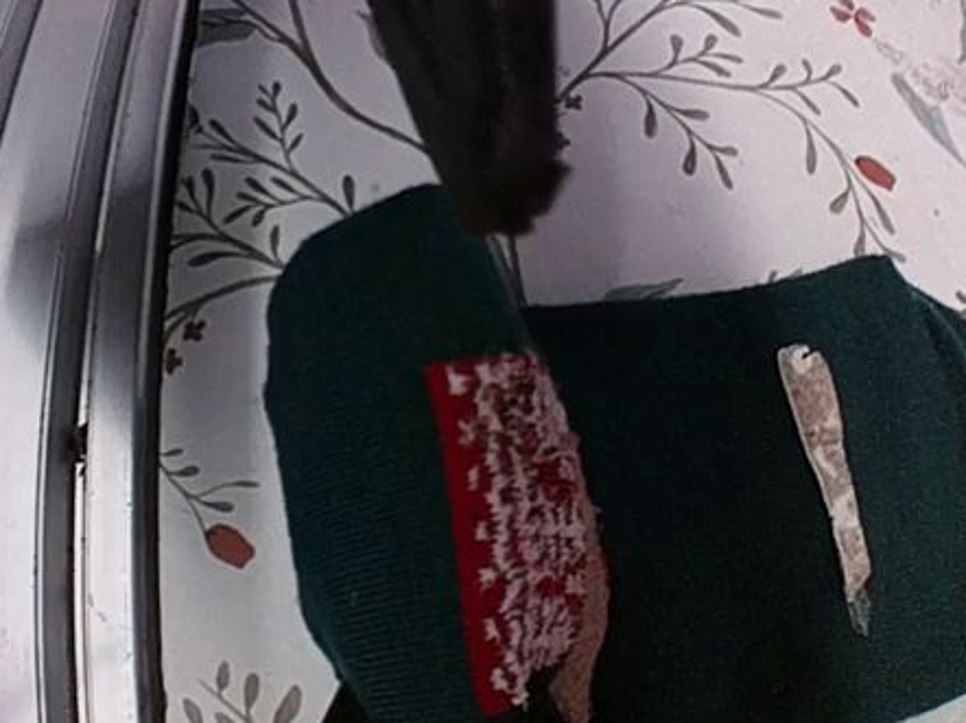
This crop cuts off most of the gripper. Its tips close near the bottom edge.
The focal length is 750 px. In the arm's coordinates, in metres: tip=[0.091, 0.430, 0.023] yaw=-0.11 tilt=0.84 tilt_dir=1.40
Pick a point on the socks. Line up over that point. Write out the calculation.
Socks: pixel (737, 501)
Spot straight below the gripper: (438, 692)
Error right in the image ~ 0.050 m
Error up in the image ~ 0.028 m
Image right, in the arm's axes = (cos(yaw), sin(yaw)) = (cos(-0.11), sin(-0.11)) = (0.994, -0.110)
Image up, in the arm's axes = (-sin(yaw), cos(yaw)) = (0.110, 0.994)
Move = error right * image right + error up * image up = 0.050 * (0.994, -0.110) + 0.028 * (0.110, 0.994) = (0.053, 0.022) m
New position = tip + move = (0.091, 0.430) + (0.053, 0.022) = (0.144, 0.452) m
Length of the move = sqrt(0.053**2 + 0.022**2) = 0.057 m
Already lined up (within 0.02 m)? 0.057 >= 0.02, so no
